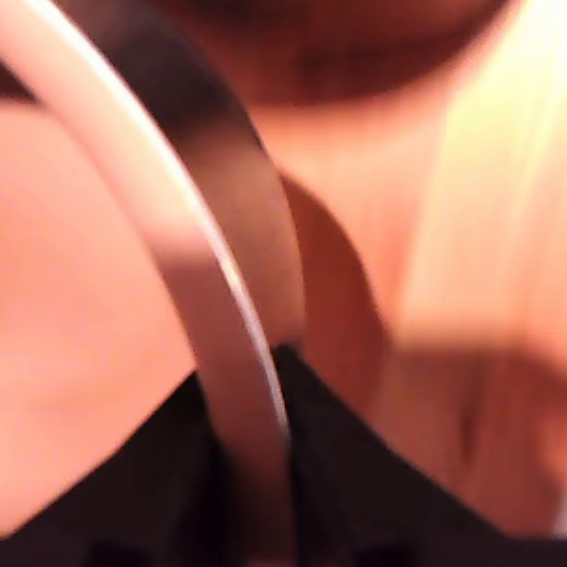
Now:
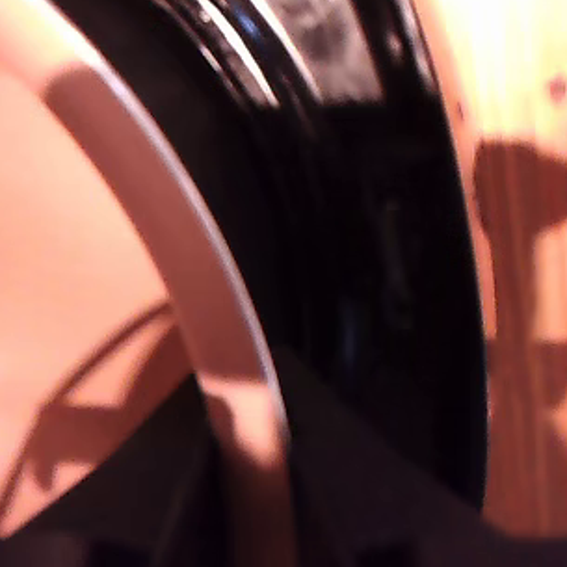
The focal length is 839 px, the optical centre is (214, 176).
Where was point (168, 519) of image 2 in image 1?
on the gripper
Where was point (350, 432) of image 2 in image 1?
on the gripper
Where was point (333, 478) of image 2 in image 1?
on the gripper
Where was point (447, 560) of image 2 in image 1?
on the gripper
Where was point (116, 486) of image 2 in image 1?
on the gripper
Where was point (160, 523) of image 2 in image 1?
on the gripper
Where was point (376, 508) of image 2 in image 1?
on the gripper
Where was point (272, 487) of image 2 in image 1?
on the gripper
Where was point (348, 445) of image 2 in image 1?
on the gripper
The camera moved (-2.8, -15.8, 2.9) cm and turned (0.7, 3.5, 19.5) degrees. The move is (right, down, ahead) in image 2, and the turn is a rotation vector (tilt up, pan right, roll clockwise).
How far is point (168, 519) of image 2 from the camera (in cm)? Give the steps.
In image 1: it moves with the camera, so can't triangulate
Estimated depth ≈ 8.3 cm
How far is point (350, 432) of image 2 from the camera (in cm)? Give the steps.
In image 1: it moves with the camera, so can't triangulate
Estimated depth ≈ 10.0 cm
